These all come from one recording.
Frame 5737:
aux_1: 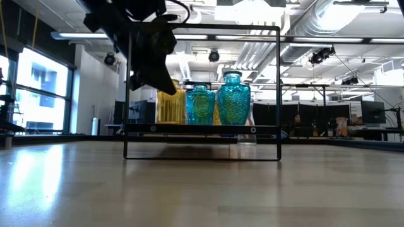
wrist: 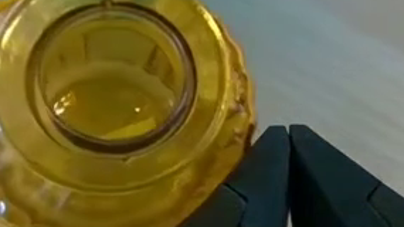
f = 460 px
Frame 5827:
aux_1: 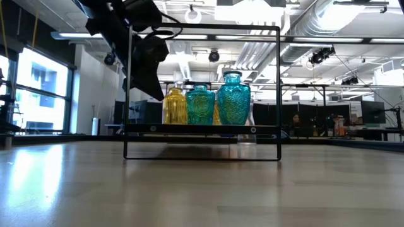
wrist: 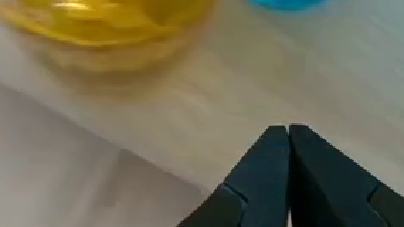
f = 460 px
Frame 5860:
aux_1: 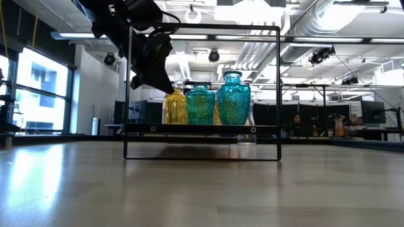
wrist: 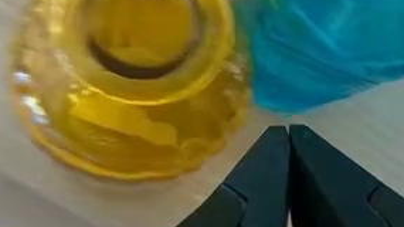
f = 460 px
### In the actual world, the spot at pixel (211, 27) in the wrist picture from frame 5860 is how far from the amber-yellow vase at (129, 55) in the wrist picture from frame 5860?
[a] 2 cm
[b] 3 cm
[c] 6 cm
a

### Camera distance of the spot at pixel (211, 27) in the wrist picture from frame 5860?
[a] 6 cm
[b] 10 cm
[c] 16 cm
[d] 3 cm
b

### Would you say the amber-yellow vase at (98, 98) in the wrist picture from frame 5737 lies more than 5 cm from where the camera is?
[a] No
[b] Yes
b

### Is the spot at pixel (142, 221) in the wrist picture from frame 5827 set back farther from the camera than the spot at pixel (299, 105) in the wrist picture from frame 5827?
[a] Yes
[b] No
a

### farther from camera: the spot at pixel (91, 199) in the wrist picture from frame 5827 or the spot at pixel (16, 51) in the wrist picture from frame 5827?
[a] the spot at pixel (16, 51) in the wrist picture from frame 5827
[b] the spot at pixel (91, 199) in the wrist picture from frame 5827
b

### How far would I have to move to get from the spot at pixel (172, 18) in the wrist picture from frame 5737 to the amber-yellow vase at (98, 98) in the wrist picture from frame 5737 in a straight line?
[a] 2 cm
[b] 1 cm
a

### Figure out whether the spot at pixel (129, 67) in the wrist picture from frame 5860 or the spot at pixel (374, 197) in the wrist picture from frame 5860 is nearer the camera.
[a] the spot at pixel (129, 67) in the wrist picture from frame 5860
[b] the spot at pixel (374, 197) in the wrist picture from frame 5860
b

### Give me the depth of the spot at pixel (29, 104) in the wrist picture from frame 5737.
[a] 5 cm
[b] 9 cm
b

